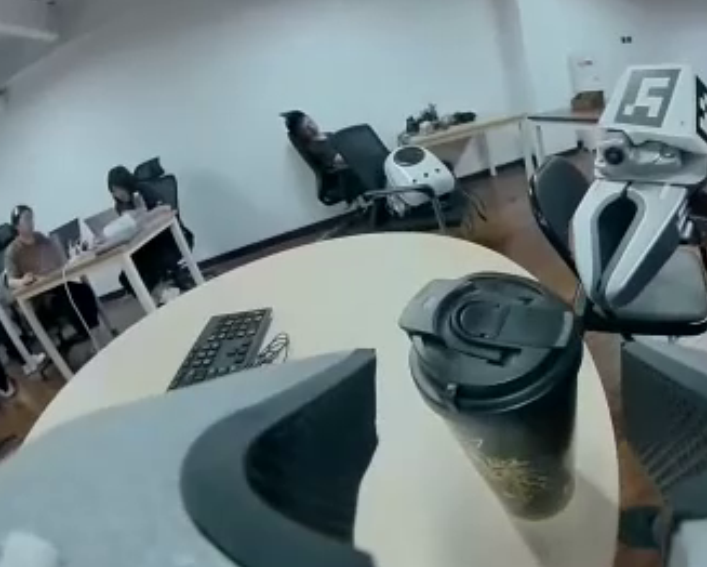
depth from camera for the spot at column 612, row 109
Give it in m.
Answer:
0.18
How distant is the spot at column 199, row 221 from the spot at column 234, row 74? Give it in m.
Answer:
1.41
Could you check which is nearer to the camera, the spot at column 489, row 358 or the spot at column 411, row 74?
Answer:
spot at column 489, row 358
